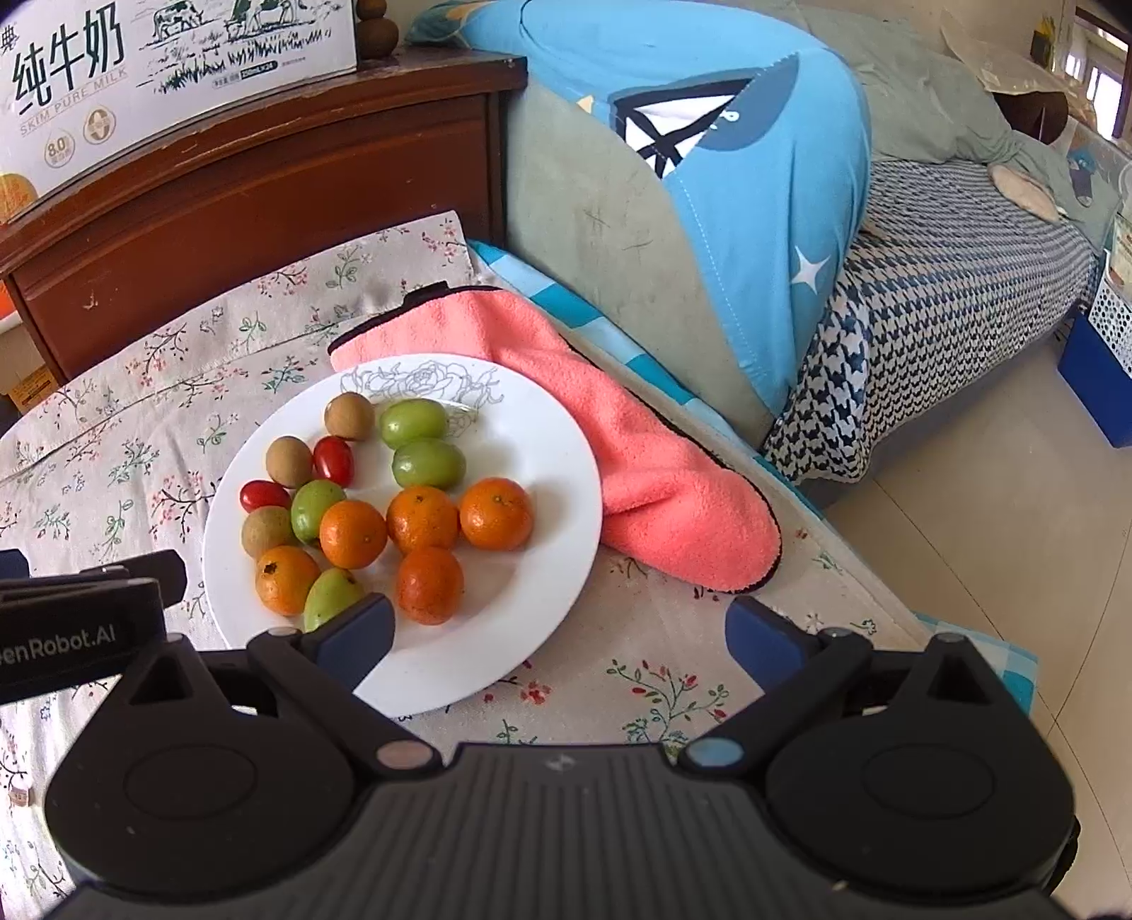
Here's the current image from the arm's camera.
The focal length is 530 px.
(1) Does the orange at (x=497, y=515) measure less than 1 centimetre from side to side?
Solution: nope
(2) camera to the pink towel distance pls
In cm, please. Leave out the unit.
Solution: 22.8
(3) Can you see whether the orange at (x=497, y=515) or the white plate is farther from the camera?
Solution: white plate
